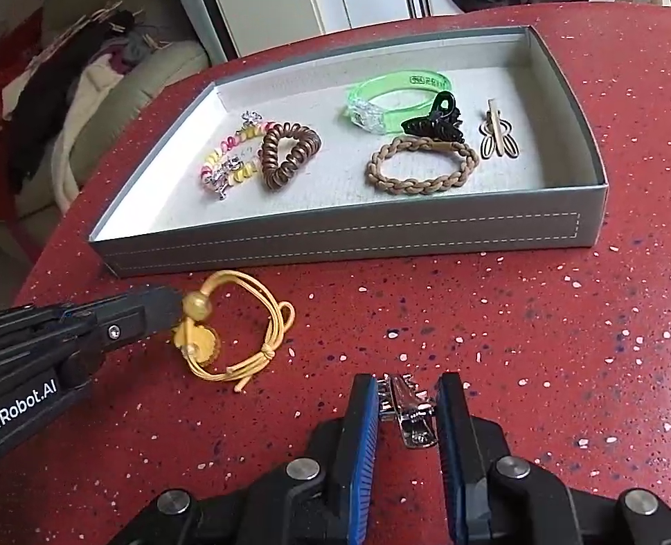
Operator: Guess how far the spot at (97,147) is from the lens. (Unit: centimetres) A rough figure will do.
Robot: around 93 cm
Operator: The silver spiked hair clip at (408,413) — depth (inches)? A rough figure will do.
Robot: around 5 in
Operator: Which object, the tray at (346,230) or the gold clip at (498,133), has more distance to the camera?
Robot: the gold clip
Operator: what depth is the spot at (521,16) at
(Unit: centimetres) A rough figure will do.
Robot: around 38 cm
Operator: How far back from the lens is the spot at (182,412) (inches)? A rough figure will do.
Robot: around 7 in
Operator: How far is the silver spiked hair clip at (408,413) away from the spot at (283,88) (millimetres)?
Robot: around 324 mm
